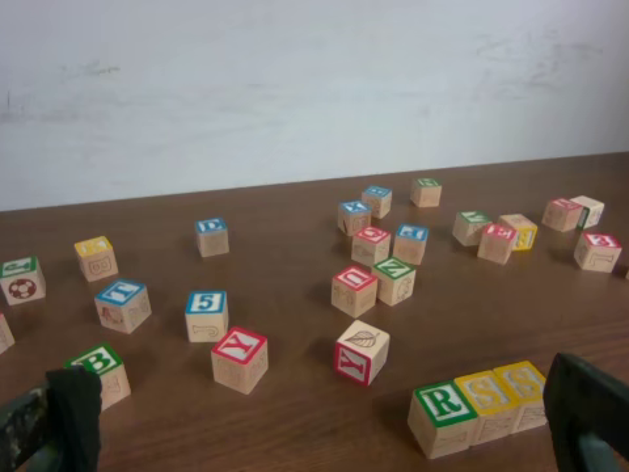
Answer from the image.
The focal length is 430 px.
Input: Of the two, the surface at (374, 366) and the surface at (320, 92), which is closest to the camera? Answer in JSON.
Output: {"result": "surface at (374, 366)"}
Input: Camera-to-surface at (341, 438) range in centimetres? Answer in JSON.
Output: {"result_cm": 28}
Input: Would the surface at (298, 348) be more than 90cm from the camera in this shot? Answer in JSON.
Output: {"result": false}
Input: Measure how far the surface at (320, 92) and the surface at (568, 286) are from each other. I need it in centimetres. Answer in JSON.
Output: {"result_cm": 39}
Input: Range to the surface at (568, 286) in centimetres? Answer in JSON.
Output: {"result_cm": 43}
